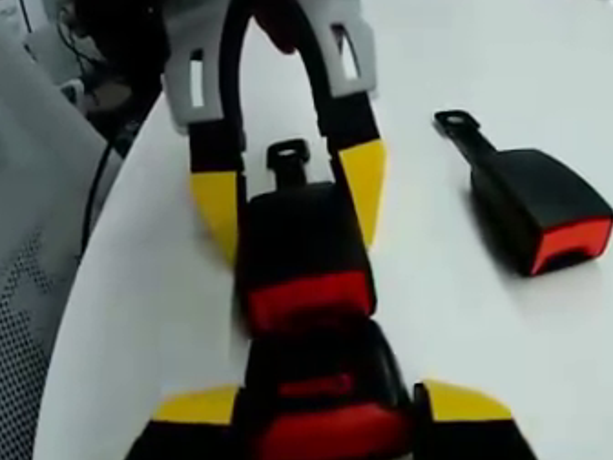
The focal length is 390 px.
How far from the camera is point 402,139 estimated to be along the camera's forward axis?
0.813 ft

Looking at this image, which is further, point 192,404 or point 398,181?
point 398,181

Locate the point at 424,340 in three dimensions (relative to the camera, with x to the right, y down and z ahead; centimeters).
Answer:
(4.5, 4.3, 13.8)

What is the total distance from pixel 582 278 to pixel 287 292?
0.436 ft

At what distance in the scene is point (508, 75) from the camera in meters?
0.32

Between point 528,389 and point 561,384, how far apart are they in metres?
0.01

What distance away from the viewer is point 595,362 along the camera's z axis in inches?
4.43

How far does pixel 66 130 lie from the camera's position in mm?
245

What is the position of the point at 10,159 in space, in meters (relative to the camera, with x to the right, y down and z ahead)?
(-0.192, -0.043, 0.191)

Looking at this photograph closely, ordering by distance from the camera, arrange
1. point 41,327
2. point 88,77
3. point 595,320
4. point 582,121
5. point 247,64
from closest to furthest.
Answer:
point 595,320 < point 41,327 < point 582,121 < point 247,64 < point 88,77

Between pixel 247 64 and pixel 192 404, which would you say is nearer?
pixel 192 404

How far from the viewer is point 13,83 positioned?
0.20 metres

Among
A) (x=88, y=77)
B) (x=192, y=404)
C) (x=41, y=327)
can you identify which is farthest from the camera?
(x=88, y=77)

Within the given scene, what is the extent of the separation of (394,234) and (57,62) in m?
1.96

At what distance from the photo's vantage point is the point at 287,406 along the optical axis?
0.338ft

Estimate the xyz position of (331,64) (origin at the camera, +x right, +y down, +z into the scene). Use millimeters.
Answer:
(10, -72, 158)

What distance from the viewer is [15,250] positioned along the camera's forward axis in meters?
0.18

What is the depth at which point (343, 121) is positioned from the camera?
164mm

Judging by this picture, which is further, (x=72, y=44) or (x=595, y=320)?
(x=72, y=44)

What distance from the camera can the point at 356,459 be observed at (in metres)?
0.10

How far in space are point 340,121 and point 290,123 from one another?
5.18 inches

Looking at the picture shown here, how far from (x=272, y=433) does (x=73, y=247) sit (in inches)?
7.68

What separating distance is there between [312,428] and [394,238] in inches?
4.16
